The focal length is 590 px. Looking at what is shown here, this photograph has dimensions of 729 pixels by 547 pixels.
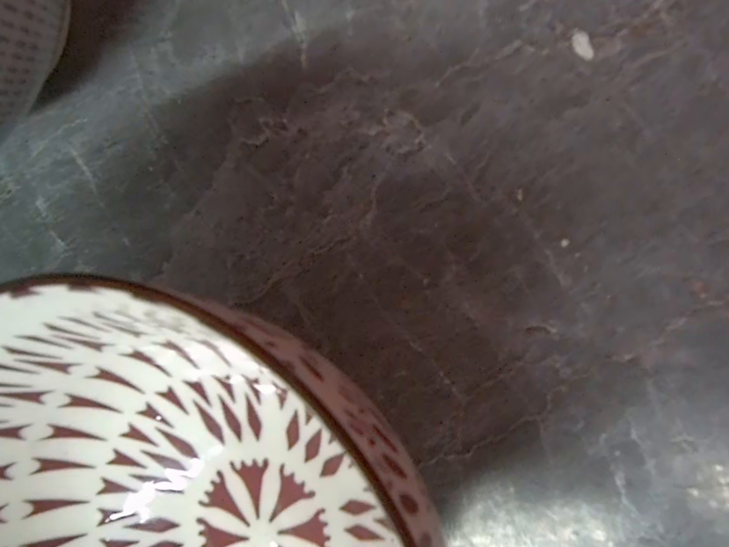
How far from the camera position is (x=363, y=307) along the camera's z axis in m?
0.142

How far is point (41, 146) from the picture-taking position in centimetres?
16.0

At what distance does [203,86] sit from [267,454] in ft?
0.267

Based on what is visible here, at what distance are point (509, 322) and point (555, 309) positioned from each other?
1.1 centimetres

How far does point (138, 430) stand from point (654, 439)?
0.378 feet

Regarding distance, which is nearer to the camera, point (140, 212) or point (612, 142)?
point (612, 142)

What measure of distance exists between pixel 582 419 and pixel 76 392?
0.109m

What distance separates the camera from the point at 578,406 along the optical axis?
0.429 feet

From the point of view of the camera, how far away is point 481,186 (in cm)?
13.3

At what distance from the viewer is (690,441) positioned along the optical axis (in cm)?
12.5

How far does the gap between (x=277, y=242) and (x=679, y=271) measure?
93 millimetres

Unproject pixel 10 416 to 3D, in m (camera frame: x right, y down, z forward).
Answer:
(-0.068, 0.027, 0.126)

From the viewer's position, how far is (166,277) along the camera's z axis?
6.10 inches

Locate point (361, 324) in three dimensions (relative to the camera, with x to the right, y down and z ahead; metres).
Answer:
(0.000, 0.012, 0.143)

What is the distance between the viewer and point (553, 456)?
0.436 ft

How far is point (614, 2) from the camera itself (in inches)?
4.85

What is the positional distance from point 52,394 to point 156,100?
0.067 metres

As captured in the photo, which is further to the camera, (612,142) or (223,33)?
(223,33)

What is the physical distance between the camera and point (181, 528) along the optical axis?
14.2 centimetres

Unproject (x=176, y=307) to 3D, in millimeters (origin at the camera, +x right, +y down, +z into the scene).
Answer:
(-27, 5, 91)
